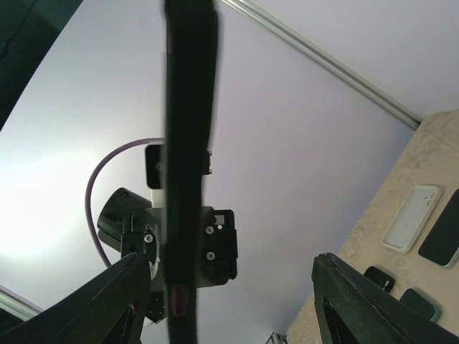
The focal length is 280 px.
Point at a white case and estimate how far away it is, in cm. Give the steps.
Location: (417, 208)
Edge pixels: (394, 249), (429, 186)
Apparent span = √((429 - 394)² + (249 - 186)²) = 72 px
Real span ≈ 15.3 cm
Depth = focal length · real span / apparent span = 280 · 15.3 / 72 = 59.5 cm
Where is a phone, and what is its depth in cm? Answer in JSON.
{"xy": [386, 282], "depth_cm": 53.9}
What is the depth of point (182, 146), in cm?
7.1
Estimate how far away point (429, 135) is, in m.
0.686
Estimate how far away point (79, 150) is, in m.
0.752
